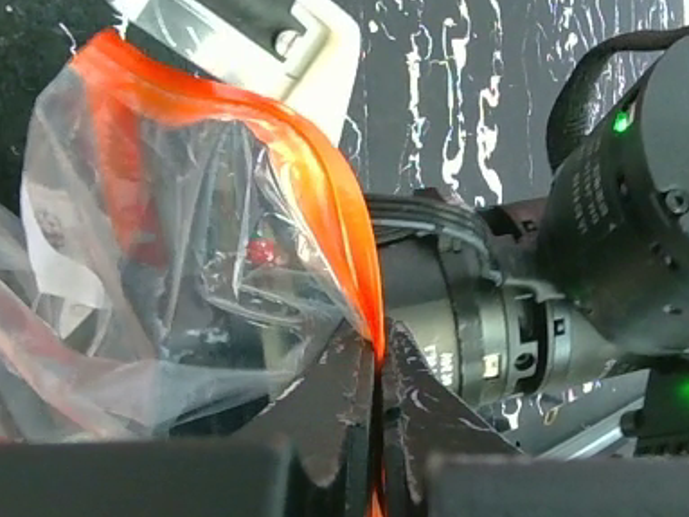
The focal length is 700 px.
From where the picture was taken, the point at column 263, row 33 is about 0.143 m away.
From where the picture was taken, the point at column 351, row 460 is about 0.077 m away.
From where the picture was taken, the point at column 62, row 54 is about 0.264 m away.
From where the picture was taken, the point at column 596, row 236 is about 0.158 m away.
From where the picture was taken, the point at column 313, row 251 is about 0.129 m away.
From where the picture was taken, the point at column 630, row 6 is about 0.627 m away.
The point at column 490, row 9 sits 0.462 m from the camera.
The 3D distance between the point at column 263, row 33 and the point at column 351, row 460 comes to 0.097 m.
